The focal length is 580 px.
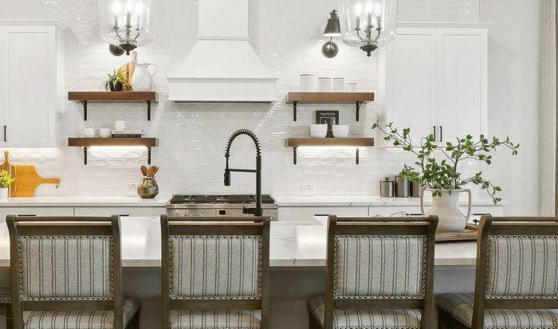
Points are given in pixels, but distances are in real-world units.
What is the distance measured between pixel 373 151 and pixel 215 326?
11.1 feet

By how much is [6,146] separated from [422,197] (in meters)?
3.53

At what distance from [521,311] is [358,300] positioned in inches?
26.4

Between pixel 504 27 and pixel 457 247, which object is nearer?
pixel 457 247

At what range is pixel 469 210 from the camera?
283cm

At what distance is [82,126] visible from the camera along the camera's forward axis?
203 inches

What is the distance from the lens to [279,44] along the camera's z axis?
17.1 ft

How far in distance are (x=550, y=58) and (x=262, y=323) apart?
4.19 m

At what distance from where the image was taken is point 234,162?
5233 mm

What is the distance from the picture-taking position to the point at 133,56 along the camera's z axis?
5128 mm

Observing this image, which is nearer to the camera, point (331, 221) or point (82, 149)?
point (331, 221)

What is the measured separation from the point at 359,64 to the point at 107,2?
3.24 meters

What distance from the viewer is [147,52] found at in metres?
5.14

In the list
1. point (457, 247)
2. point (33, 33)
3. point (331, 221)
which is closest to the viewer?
point (331, 221)

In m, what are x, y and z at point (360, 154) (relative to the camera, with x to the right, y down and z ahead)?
(0.74, -0.09, 5.33)

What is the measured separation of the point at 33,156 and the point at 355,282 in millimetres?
3867

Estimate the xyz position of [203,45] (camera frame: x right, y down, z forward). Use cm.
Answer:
(-64, -100, 489)

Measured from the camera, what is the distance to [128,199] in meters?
4.80

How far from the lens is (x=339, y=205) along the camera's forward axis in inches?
187

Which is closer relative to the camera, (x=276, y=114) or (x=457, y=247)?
(x=457, y=247)

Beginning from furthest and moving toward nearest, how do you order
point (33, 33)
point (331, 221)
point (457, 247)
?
point (33, 33), point (457, 247), point (331, 221)

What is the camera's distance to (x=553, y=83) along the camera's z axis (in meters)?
5.21

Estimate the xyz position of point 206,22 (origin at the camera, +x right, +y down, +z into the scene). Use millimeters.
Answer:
(-615, -1208, 4937)
